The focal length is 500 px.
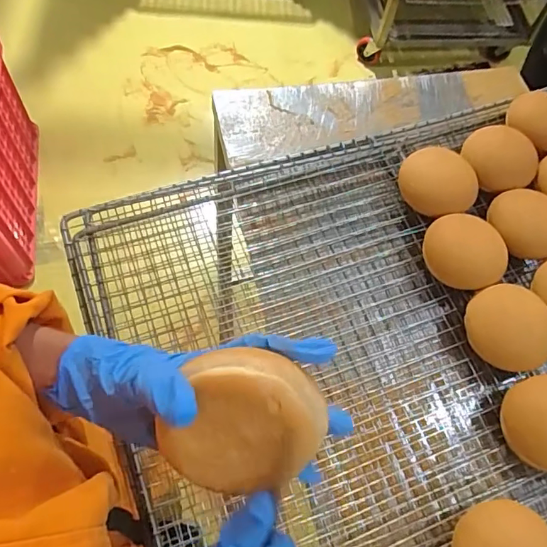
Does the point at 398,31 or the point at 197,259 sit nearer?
the point at 197,259

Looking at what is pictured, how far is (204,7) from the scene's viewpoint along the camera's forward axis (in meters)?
2.14

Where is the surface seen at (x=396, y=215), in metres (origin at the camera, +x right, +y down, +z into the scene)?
(0.162, -0.076, 0.652)

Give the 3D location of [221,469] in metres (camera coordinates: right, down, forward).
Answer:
(-0.031, 0.116, 0.295)

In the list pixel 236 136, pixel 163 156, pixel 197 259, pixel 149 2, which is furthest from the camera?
pixel 149 2

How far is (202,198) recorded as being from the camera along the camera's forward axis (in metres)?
0.64

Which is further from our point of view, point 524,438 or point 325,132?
point 325,132

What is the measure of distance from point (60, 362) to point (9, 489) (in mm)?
93

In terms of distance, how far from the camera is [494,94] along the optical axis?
0.77 m

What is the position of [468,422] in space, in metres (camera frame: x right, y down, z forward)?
(0.216, 0.165, 0.548)

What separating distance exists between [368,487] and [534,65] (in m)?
0.97

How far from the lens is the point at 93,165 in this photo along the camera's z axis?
1.72 m

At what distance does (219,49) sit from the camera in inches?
76.48

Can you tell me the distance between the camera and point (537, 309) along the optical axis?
54.5 cm

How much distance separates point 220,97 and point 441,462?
22.48 inches

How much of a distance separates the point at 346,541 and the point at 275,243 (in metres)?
0.34

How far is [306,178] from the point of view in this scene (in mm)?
662

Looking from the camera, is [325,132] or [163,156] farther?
[163,156]

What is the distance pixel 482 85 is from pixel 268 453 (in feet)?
2.35

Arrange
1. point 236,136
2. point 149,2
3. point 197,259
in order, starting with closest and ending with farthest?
point 197,259, point 236,136, point 149,2

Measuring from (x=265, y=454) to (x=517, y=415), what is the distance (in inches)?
13.92

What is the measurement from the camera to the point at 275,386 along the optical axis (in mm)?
270

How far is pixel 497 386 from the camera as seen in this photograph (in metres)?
0.56
